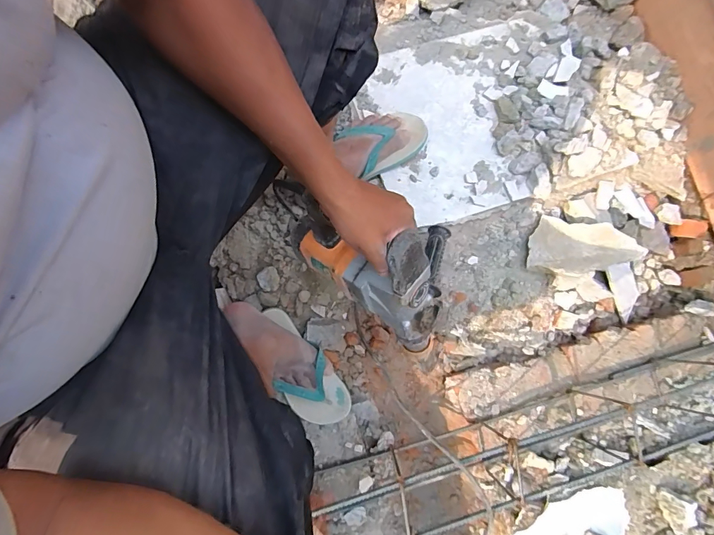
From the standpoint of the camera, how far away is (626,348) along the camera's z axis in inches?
33.99

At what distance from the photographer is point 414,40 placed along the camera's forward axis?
2.932ft

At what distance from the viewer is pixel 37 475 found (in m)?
0.288

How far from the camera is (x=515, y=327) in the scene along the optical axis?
0.895 meters

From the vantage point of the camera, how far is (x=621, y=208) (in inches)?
35.68

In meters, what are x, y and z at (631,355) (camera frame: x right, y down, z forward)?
(0.582, 0.187, 0.859)

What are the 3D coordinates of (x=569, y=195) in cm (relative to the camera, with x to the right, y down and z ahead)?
(46.9, -15.9, 90.0)

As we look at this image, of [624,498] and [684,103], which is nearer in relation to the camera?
[624,498]

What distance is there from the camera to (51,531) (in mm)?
261

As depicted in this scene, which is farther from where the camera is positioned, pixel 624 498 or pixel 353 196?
pixel 624 498

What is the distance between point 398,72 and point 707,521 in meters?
1.035

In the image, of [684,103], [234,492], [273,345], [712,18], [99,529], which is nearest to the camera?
[99,529]

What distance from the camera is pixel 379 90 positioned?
860 millimetres

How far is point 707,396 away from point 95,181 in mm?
1127

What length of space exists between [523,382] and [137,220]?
78.1 cm

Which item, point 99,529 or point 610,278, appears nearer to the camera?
point 99,529

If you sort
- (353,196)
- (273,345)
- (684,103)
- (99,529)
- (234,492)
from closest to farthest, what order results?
(99,529) < (234,492) < (353,196) < (273,345) < (684,103)

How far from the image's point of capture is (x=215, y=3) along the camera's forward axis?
1.024 feet

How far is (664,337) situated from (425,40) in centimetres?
83.6

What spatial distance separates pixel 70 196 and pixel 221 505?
0.892 ft

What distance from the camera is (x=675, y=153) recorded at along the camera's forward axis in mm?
925

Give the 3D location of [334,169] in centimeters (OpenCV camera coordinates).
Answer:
(-2.5, -10.4, 42.3)

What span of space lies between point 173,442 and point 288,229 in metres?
0.525
